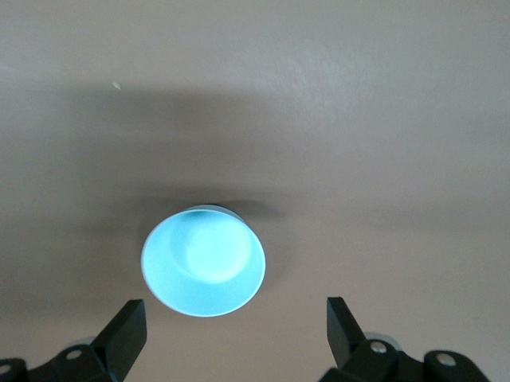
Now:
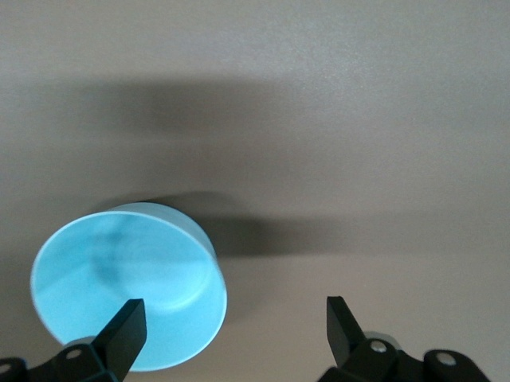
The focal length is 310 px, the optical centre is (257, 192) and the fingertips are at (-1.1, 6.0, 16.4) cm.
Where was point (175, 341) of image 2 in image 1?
[223, 299]
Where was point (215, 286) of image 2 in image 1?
[255, 262]
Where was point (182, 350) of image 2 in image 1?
[229, 305]
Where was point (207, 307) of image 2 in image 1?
[247, 277]
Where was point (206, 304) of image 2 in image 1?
[247, 275]
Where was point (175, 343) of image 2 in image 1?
[223, 301]
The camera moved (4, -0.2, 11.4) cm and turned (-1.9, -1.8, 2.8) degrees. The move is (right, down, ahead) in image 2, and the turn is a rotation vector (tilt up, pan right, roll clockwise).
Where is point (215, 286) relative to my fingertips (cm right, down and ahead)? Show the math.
Same point in image 1: (255, 262)
Lens distortion: small
With the camera's turn undone = (255, 262) rotated by (1.9, 1.8, -2.8) degrees = (268, 251)
Disparity in x = 268 - 215 = 53 px
Pixels from centre = 268 - 257 = 11 px
Depth = (focal length · move right - pixels from centre · move ahead) / disparity = (310 · 4 - 11 · 11.4) / 53 = (1240 - 125.4) / 53 = 1114.6 / 53 = 21.0 cm
Right of the camera = (x - centre x) · depth / focal length = (215 - 257) · 21.0 / 310 = -2.8 cm
Down from the camera = (y - centre y) · depth / focal length = (286 - 192) · 21.0 / 310 = 6.4 cm
From the fingertips = (right, down, depth) - fingertips = (-2.8, 6.4, 21.0) - (-1.1, 6.0, 16.4) = (-1.7, 0.4, 4.6) cm
Would the fingertips close on that exact spot? no
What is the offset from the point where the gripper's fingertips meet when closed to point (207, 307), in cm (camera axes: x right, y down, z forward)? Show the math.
Same point in image 1: (247, 277)
Lens distortion: small
With the camera's turn undone = (247, 277) rotated by (1.9, 1.8, -2.8) degrees = (261, 266)
Disparity in x = 261 - 207 = 54 px
Pixels from centre = 261 - 257 = 4 px
Depth = (focal length · move right - pixels from centre · move ahead) / disparity = (310 · 4 - 4 · 11.4) / 54 = (1240 - 45.6) / 54 = 1194.4 / 54 = 22.1 cm
Right of the camera = (x - centre x) · depth / focal length = (207 - 257) · 22.1 / 310 = -3.6 cm
Down from the camera = (y - centre y) · depth / focal length = (307 - 192) · 22.1 / 310 = 8.2 cm
From the fingertips = (right, down, depth) - fingertips = (-3.6, 8.2, 22.1) - (-1.1, 6.0, 16.4) = (-2.5, 2.2, 5.7) cm
Would the fingertips close on that exact spot? no
